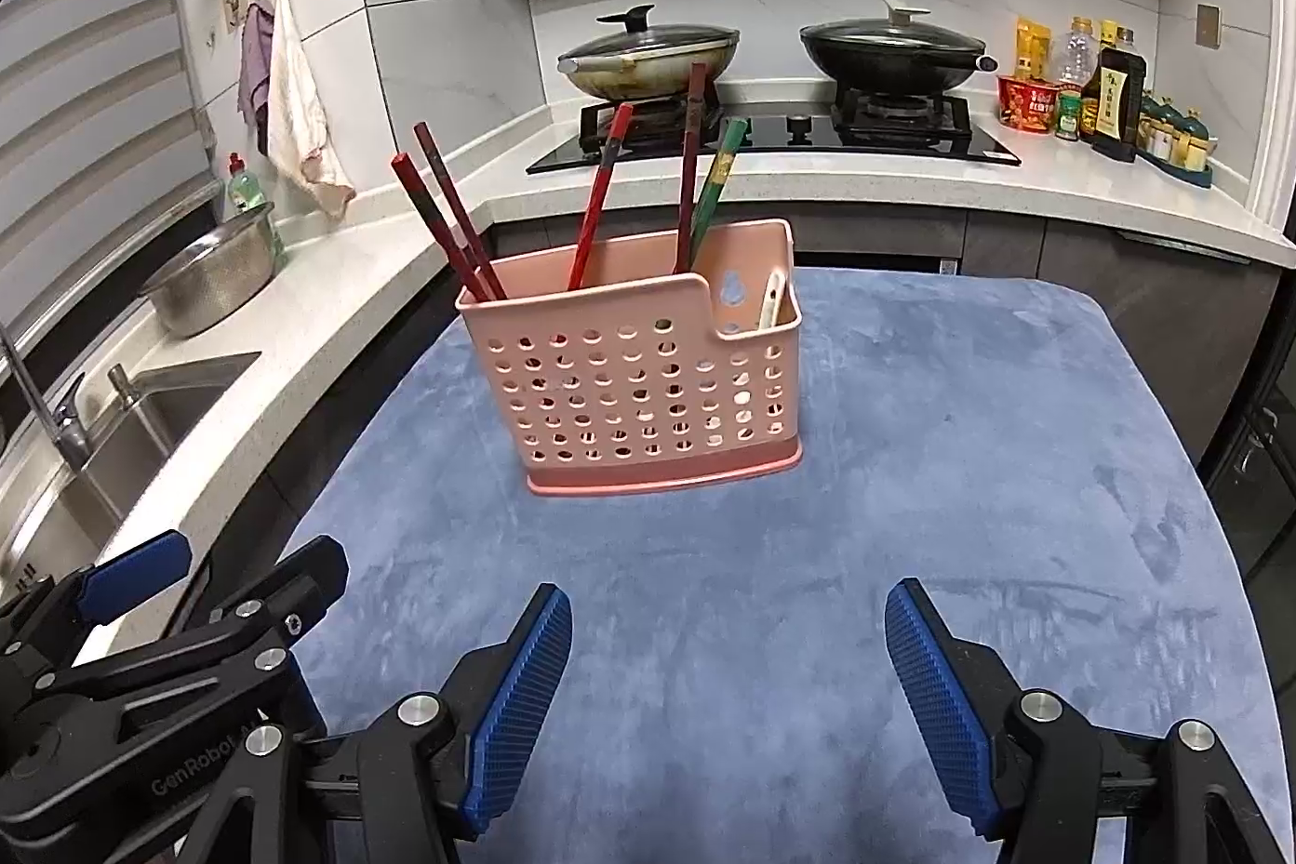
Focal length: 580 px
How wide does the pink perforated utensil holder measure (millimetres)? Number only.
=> 180
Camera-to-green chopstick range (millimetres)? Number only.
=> 280
